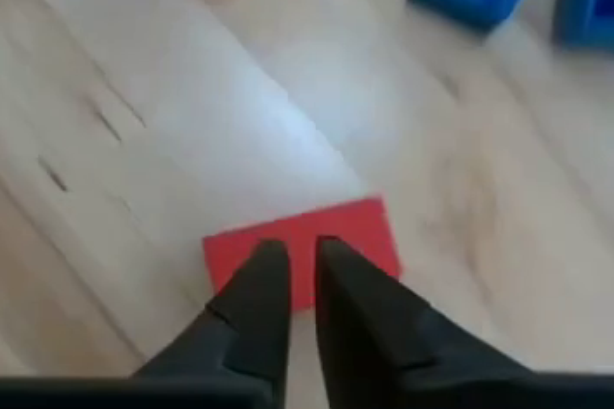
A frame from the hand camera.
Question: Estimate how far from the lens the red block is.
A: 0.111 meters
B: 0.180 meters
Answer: B

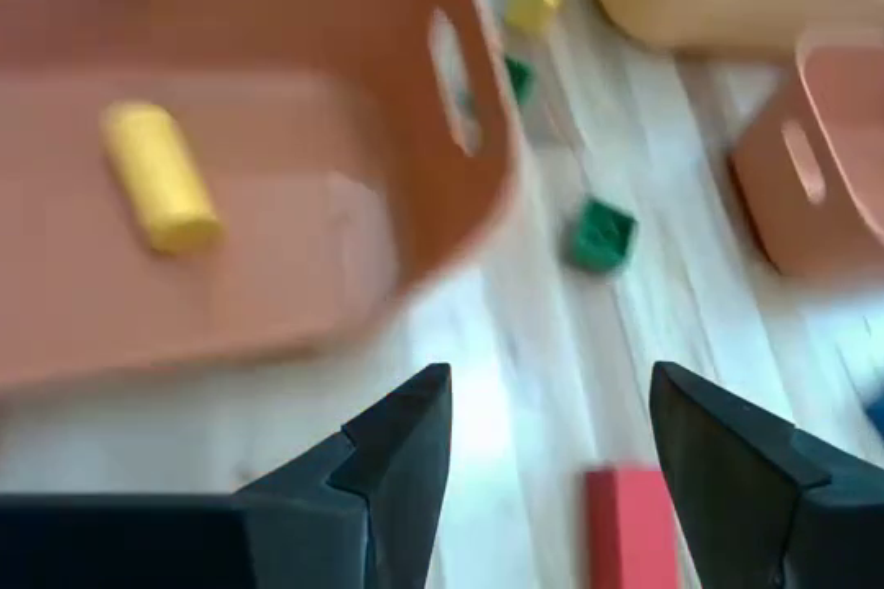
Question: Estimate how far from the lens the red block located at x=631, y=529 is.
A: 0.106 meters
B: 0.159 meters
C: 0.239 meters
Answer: C

